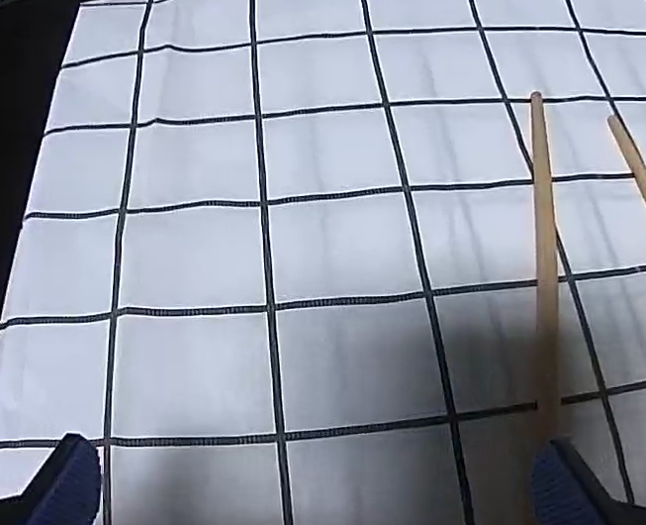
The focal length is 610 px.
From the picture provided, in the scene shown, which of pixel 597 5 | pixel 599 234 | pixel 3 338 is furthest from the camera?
pixel 597 5

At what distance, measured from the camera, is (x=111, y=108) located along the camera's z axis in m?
0.214

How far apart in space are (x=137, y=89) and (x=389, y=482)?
0.547ft

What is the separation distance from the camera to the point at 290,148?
20.7 cm

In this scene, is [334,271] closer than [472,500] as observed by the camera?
No

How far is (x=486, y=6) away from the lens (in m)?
0.239

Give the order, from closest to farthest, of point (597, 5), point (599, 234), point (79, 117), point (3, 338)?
point (3, 338), point (599, 234), point (79, 117), point (597, 5)

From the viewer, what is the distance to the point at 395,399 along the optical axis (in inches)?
6.38

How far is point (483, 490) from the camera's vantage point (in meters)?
0.148

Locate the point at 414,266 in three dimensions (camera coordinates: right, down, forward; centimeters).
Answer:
(2.8, 0.1, 18.3)

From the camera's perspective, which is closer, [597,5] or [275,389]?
[275,389]

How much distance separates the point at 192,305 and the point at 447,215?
0.280 ft

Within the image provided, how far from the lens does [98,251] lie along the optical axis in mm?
183

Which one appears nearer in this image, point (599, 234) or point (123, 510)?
point (123, 510)

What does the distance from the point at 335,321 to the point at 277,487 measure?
51mm

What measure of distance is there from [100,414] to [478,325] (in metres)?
0.111

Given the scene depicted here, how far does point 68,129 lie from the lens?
0.684 feet

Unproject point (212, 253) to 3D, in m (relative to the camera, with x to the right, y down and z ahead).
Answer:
(-0.034, -0.003, 0.185)

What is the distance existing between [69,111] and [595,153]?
0.649ft

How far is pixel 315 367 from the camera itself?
167 mm

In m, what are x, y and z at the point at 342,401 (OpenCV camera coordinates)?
(0.005, 0.038, 0.162)

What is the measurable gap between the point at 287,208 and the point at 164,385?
0.069 m

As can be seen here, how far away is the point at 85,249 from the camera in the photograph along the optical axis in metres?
0.183
